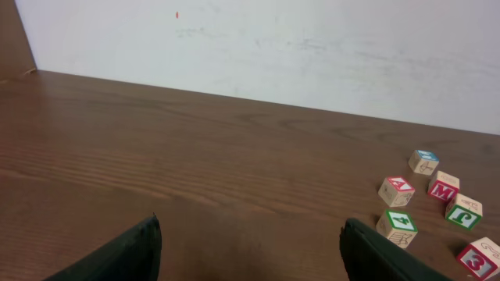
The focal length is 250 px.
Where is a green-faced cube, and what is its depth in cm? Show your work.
Pixel: (464, 209)
Edge pixels: (458, 224), (470, 198)
Span in the image = sqrt((470 - 458)**2 + (224 - 198)**2) = 29 px
Physical span ~ 3.9 cm
Depth = focal length * physical span / span in the image = 250 * 3.9 / 29 = 33.6 cm
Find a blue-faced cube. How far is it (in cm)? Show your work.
Pixel: (424, 161)
Edge pixels: (421, 173), (425, 151)
Span in the image = sqrt((425 - 421)**2 + (173 - 151)**2) = 22 px
Physical span ~ 3.8 cm
Depth = focal length * physical span / span in the image = 250 * 3.8 / 22 = 43.2 cm
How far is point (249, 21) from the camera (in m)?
0.522
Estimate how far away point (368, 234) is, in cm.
7.8
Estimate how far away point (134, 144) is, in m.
0.411
